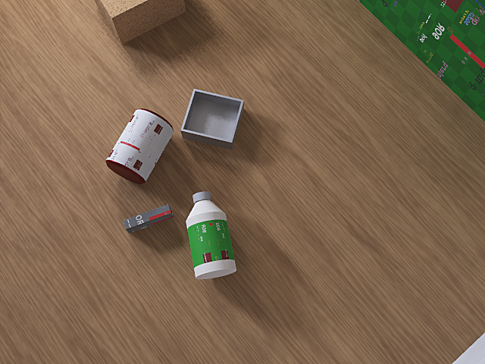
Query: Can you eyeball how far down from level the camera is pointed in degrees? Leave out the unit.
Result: 72
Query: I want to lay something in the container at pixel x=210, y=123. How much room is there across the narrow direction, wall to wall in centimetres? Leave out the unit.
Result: 7.5
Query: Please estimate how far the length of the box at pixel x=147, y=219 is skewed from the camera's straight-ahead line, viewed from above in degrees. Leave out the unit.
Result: 70
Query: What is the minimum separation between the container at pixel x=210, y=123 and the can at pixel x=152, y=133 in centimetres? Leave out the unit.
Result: 1.2
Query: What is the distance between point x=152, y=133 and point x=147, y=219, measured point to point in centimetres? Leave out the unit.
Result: 14.3
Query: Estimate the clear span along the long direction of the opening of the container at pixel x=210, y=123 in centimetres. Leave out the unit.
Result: 8.4
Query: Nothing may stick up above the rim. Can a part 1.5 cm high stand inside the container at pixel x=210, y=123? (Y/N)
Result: Y
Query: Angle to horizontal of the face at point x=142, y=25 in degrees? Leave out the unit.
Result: 90
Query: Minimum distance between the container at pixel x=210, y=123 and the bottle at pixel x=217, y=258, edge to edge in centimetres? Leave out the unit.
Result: 9.6
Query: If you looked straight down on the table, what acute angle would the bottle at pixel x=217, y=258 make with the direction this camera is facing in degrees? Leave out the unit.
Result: 11
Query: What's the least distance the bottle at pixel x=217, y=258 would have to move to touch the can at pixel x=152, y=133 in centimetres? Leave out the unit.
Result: 8.3
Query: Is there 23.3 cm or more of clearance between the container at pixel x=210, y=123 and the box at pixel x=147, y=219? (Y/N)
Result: N
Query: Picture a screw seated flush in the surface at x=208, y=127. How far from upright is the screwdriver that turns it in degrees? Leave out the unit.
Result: 0
